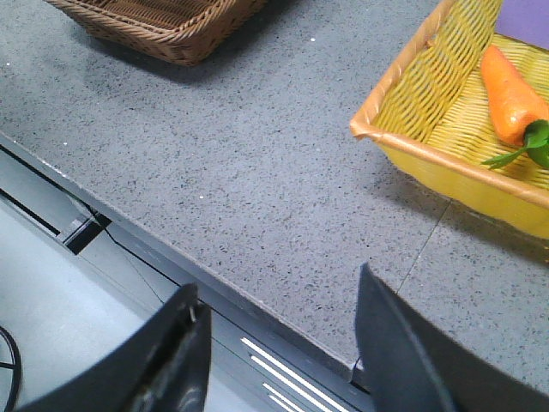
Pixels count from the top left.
(1) gripper to the yellow basket at (425,115) move?? left right up down fwd back
Answer in a sentence.
Solution: The fingertips will meet the yellow basket at (425,115) after a gripper-frame move of 12.5 centimetres right, 0.9 centimetres up and 26.3 centimetres forward.
(2) What's the distance between the gripper's fingertips and the carrot at (517,107)? Answer in a sentence.
Solution: The distance from the fingertips to the carrot at (517,107) is 29.7 centimetres.
